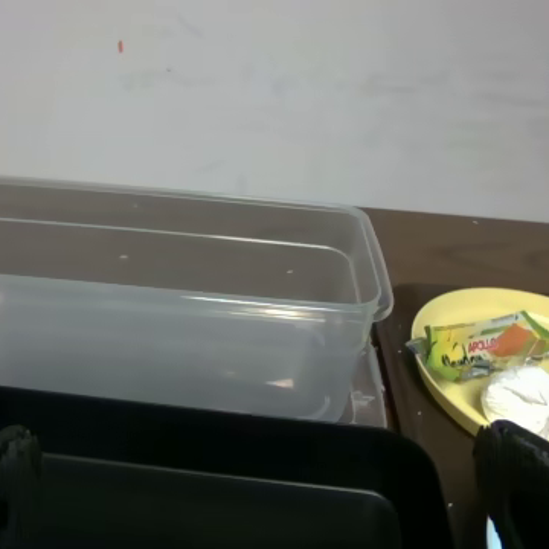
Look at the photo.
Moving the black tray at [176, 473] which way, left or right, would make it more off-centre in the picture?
Left
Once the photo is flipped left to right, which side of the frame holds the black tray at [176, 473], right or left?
Right
